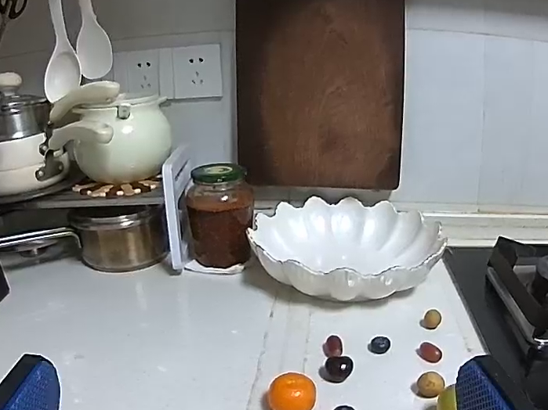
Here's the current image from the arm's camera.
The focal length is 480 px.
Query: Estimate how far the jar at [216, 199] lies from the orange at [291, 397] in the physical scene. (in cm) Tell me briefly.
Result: Just about 34.7cm.
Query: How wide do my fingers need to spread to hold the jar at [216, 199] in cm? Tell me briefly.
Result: Close to 9.5cm.
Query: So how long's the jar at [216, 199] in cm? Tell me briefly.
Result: Best guess, 15.5cm.
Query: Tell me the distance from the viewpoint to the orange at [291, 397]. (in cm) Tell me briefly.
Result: Roughly 41.2cm from the viewpoint.
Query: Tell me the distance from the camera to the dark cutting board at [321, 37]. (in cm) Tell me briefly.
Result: Maybe 70.7cm.
